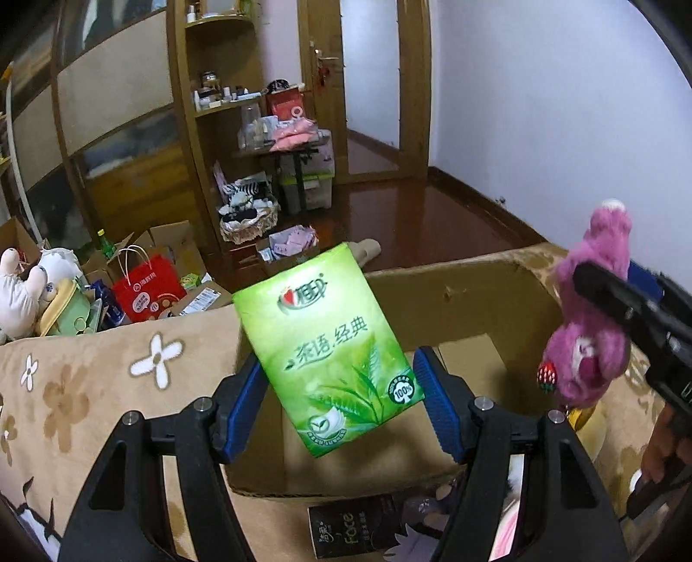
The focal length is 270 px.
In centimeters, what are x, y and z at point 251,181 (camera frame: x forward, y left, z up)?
(115.1, 43.2, 47.6)

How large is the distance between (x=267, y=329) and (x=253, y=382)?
2.1cm

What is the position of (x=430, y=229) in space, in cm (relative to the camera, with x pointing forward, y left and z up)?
(137.8, -48.2, 28.8)

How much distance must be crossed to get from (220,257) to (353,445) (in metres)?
1.18

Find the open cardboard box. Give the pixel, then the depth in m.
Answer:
(454, 268), 0.209 m

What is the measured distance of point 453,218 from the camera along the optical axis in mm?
1475

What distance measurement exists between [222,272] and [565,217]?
1.63 m

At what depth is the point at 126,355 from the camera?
10.89 inches

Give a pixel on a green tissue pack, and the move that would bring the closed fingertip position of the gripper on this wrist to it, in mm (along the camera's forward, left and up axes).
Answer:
[329,355], offset (-38, 4, 9)

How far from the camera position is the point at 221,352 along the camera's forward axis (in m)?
0.28

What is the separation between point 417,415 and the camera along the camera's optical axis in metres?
0.21

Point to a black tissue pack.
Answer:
(350, 532)

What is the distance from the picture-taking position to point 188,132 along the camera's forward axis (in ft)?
2.72

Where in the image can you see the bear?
(588,337)

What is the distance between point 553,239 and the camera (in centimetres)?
102.7

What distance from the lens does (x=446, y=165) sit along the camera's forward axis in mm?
1753

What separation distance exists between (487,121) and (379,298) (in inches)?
63.61

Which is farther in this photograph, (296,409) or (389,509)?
(389,509)

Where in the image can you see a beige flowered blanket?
[108, 368]

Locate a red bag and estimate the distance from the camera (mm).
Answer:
(147,285), 694 mm

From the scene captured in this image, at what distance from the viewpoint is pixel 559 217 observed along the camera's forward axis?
95.1 centimetres

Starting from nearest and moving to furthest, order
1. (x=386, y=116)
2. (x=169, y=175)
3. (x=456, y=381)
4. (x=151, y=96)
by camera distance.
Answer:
(x=456, y=381) < (x=151, y=96) < (x=169, y=175) < (x=386, y=116)

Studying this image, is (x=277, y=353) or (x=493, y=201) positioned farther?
(x=493, y=201)
